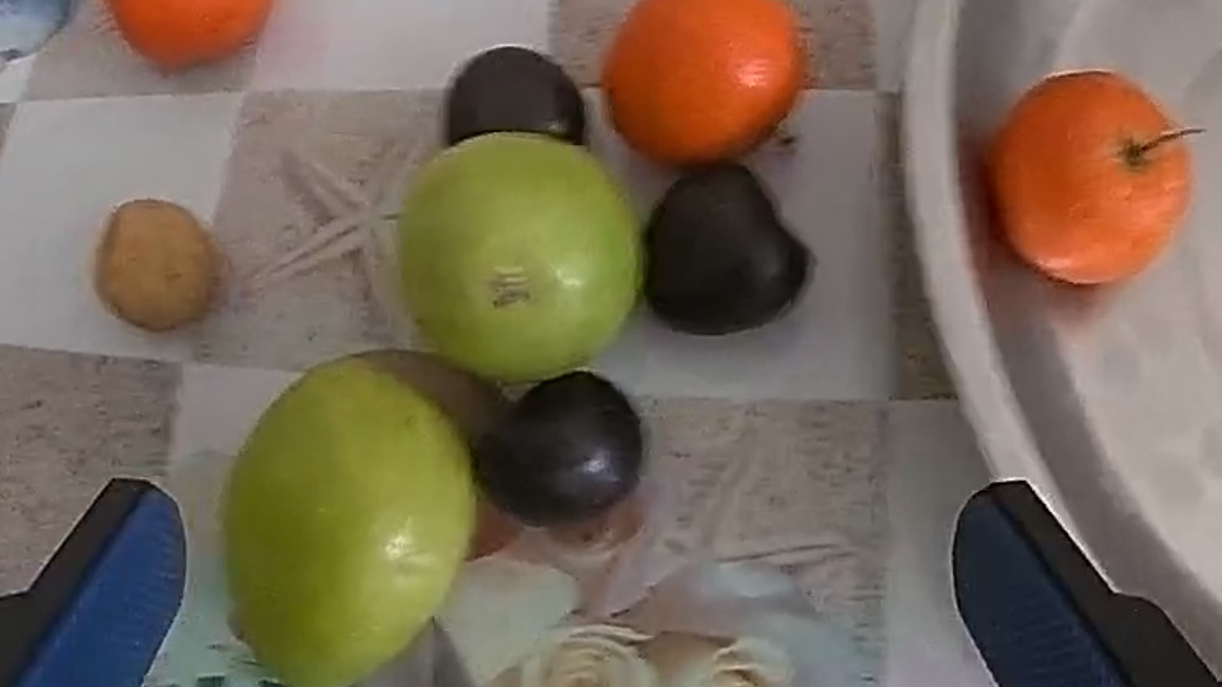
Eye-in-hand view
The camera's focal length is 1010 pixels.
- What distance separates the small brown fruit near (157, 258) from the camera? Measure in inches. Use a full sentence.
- The small brown fruit near (157, 258) appears at a camera distance of 7.0 inches.
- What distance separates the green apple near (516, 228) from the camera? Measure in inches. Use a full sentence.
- The green apple near (516, 228) appears at a camera distance of 5.5 inches.
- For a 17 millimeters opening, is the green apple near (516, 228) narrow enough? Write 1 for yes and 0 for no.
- 0
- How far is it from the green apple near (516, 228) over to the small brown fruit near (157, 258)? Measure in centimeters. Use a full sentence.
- The small brown fruit near (157, 258) lies at a distance from the green apple near (516, 228) of about 7.7 centimeters.
